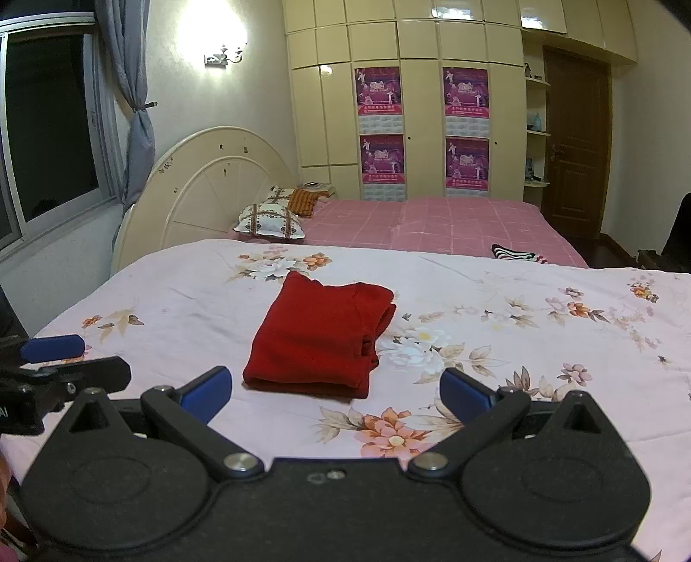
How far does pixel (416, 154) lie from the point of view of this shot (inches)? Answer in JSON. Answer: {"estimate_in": 98.4}
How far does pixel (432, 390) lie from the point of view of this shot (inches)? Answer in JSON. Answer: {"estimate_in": 15.9}
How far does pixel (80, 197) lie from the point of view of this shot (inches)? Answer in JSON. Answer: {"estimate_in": 39.4}
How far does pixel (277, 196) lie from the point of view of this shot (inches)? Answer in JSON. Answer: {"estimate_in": 85.1}
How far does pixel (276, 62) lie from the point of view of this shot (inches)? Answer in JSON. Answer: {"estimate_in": 84.6}
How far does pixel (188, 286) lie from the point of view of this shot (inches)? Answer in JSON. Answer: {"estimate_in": 27.6}
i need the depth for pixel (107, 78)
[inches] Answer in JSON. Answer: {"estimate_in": 34.9}
